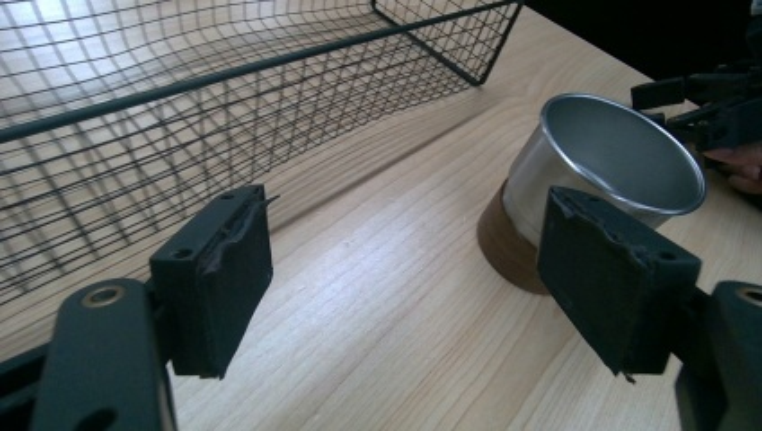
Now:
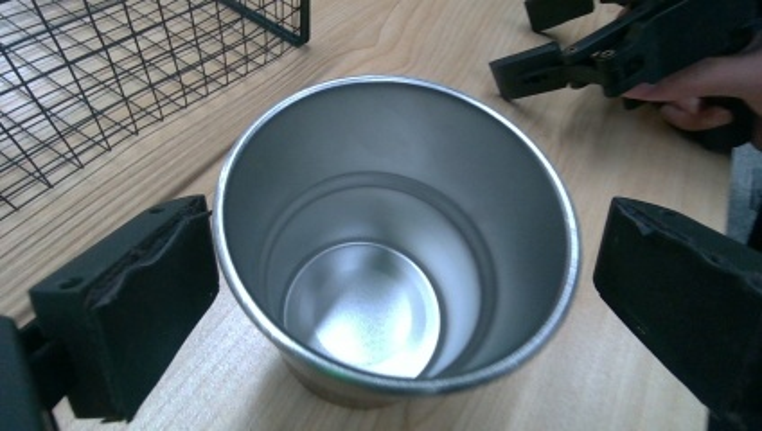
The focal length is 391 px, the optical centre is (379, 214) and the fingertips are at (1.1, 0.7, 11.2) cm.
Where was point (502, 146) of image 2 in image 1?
[653, 139]
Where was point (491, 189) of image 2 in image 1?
[639, 166]
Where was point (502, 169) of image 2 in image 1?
[650, 154]
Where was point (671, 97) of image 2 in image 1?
[741, 162]
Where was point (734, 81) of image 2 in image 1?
out of view
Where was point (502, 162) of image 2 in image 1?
[652, 150]
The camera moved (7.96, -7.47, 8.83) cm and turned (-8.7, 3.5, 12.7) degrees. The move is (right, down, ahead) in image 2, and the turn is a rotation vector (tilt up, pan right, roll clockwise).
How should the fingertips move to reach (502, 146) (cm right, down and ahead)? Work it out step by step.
In image 1: (653, 139)
Lens distortion: small
Corrected for the turn = (653, 139) rotated by (8.7, -3.5, -12.7) degrees = (602, 22)
Disparity in y = 22 − 146 = -124 px
Pixels from centre = 22 − 214 = -192 px
Depth = (focal length × move down − pixels from centre × move ahead) / disparity = (391 × (-7.47) − (-192) × 8.83) / (-124) = (-2920.77 − (-1695.36)) / (-124) = -1225.41 / (-124) = 9.9 cm
Right of the camera = (x − centre x) × depth / focal length = (502 − 379) × 9.9 / 391 = 3.1 cm
Down from the camera = (y − centre y) × depth / focal length = (146 − 214) × 9.9 / 391 = -1.7 cm
From the fingertips = (right, down, depth) − fingertips = (3.1, -1.7, 9.9) − (1.1, 0.7, 11.2) = (2.0, -2.4, -1.3) cm
Between the fingers? no
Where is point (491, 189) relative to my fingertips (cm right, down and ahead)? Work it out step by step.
In image 1: (639, 166)
Lens distortion: small
Corrected for the turn = (639, 166) rotated by (8.7, -3.5, -12.7) degrees = (593, 53)
Disparity in y = 53 − 189 = -136 px
Pixels from centre = 53 − 214 = -161 px
Depth = (focal length × move down − pixels from centre × move ahead) / disparity = (391 × (-7.47) − (-161) × 8.83) / (-136) = (-2920.77 − (-1421.63)) / (-136) = -1499.14 / (-136) = 11.0 cm
Right of the camera = (x − centre x) × depth / focal length = (491 − 379) × 11.0 / 391 = 3.2 cm
Down from the camera = (y − centre y) × depth / focal length = (189 − 214) × 11.0 / 391 = -0.7 cm
From the fingertips = (right, down, depth) − fingertips = (3.2, -0.7, 11.0) − (1.1, 0.7, 11.2) = (2.1, -1.4, -0.2) cm
Between the fingers? maybe
